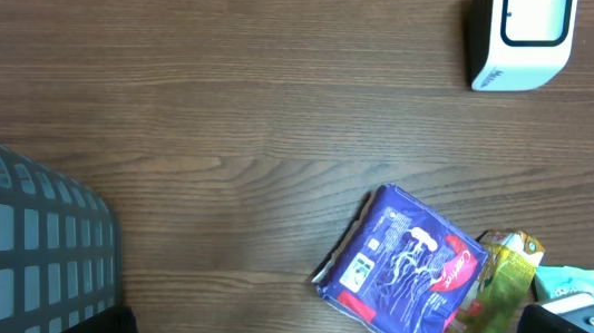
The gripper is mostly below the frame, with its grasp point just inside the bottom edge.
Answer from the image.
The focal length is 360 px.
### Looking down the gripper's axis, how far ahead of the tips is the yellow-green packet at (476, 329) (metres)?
About 0.188 metres.

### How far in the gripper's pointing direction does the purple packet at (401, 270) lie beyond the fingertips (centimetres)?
About 20.6 centimetres.

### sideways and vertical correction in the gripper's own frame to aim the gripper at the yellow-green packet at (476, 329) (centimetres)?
Right: 15.1 centimetres, down: 19.7 centimetres.

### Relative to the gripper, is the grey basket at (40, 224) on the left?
Yes.

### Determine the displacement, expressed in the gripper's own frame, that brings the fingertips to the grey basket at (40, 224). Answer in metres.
Left: 0.182 metres, down: 0.046 metres, forward: 0.130 metres.

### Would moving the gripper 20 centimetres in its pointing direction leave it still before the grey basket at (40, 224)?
No.

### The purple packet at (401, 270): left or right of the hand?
Right.

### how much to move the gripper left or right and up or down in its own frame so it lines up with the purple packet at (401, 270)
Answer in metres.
Right: 0.076 metres, down: 0.140 metres.

